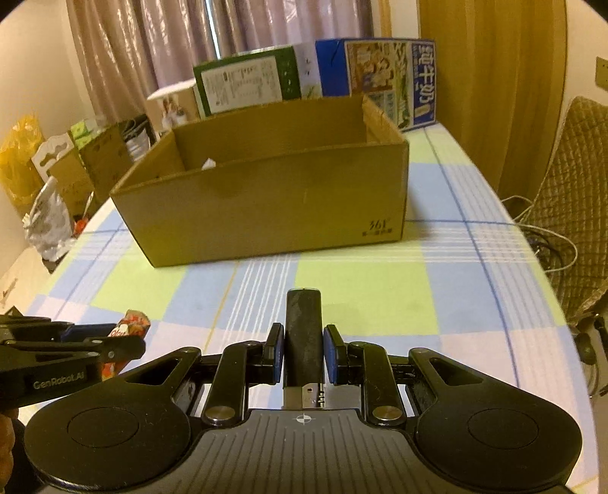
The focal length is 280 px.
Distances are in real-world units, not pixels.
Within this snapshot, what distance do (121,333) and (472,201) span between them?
469 millimetres

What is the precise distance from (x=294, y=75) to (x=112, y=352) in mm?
498

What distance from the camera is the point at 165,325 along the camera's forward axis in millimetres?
290

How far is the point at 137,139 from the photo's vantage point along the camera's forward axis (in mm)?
1318

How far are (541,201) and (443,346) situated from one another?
78.4 centimetres

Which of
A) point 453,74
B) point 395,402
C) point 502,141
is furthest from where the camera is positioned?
point 502,141

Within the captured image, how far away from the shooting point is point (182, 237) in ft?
1.058

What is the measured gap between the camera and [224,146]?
0.449 m

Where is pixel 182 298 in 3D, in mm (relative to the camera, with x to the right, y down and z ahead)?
(-145, 43, 317)

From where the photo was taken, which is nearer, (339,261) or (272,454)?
(272,454)

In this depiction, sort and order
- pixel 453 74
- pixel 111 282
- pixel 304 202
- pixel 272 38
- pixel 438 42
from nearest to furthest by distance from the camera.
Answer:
pixel 304 202 → pixel 111 282 → pixel 438 42 → pixel 453 74 → pixel 272 38

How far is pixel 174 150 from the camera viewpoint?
424 mm

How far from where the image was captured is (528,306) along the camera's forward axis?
23.9cm

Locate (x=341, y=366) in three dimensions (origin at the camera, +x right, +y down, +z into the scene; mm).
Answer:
(13, 36, 94)

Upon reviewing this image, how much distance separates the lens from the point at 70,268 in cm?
39.7

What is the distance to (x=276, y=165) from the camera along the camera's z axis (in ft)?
0.850

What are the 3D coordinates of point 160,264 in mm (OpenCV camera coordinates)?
(-197, 2, 357)

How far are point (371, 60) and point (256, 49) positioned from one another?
3.638 feet

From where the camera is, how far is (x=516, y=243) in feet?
1.000

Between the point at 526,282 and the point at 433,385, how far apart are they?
0.987 ft

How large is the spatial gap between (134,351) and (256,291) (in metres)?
0.160

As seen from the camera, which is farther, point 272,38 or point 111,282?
point 272,38
